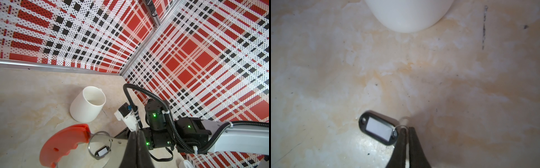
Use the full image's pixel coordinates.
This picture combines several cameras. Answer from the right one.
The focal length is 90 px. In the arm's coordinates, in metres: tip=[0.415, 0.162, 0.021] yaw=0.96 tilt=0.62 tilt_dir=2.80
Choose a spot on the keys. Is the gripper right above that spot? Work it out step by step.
Keys: at (379, 127)
Where the gripper would land: (407, 132)
Gap right in the image ≈ -0.031 m
Gap up in the image ≈ 0.005 m
Image right, in the arm's axes = (cos(yaw), sin(yaw)) = (cos(0.96), sin(0.96)) = (0.574, 0.819)
Image up, in the arm's axes = (-sin(yaw), cos(yaw)) = (-0.819, 0.574)
Move = gap right × image right + gap up × image up = -0.031 × (0.574, 0.819) + 0.005 × (-0.819, 0.574) = (-0.022, -0.023) m
Target = tip + move = (0.415, 0.162) + (-0.022, -0.023) = (0.393, 0.139) m
Length of the move = √((-0.022)² + (-0.023)²) = 0.032 m
Lined up (within 0.02 m)? 0.032 ≥ 0.02, so no
